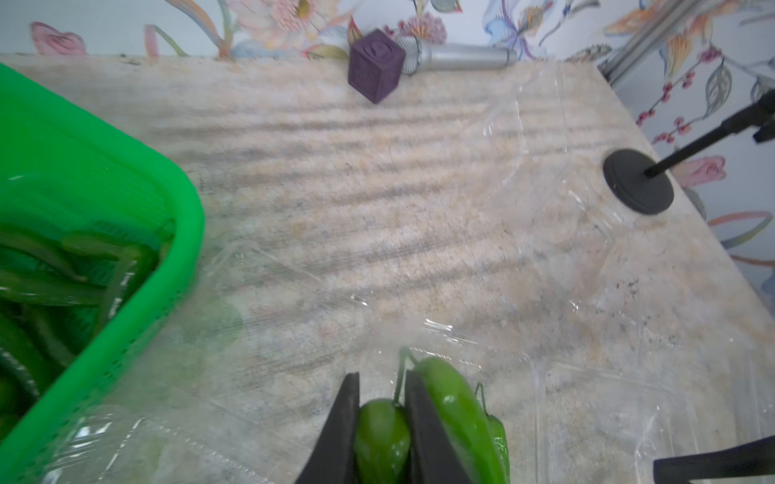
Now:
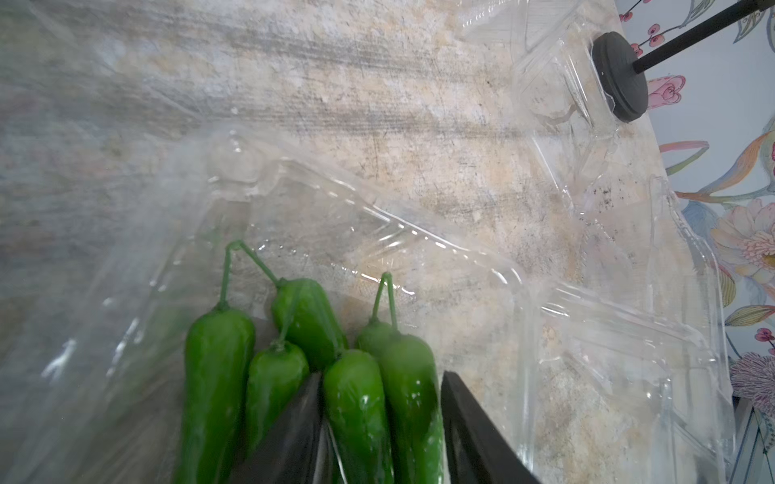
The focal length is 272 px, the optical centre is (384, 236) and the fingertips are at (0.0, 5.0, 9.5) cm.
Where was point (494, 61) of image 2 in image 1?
[509, 215]
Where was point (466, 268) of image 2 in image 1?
[498, 359]
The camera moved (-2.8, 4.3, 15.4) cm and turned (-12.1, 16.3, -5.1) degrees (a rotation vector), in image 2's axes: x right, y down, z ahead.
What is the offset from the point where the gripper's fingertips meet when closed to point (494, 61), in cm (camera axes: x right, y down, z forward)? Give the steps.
Match in image 1: (509, 215)
Lens distortion: small, but non-square pixels can throw off triangulation
Depth ≈ 23.0 cm
Right of the camera ≈ 9.4 cm
Down from the camera ≈ -13.9 cm
Offset = (right, down, depth) − fingertips = (9.4, -13.9, 23.0) − (0.0, 5.0, 9.5) = (9.4, -18.9, 13.5) cm
Between the fingers? no
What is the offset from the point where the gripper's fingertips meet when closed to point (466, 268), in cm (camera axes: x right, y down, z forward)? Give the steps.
Match in image 1: (498, 359)
Lens distortion: small
Without the rotation = (498, 359) rotated by (12.1, -16.3, 5.1) degrees = (403, 294)
Parallax in x = 403 − 466 = -63 px
Pixels from centre = 403 − 384 = 19 px
Depth = (focal length × move right − pixels from centre × move ahead) / parallax = (272 × (-2.8) − 19 × 15.4) / (-63) = (-761.6 − 292.6) / (-63) = -1054.2 / (-63) = 16.7 cm
Right of the camera = (x − centre x) × depth / focal length = (466 − 384) × 16.7 / 272 = 5.0 cm
Down from the camera = (y − centre y) × depth / focal length = (268 − 236) × 16.7 / 272 = 2.0 cm
Offset = (right, down, depth) − fingertips = (5.0, 2.0, 16.7) − (0.0, 5.0, 9.5) = (5.0, -3.0, 7.2) cm
Between the fingers? no
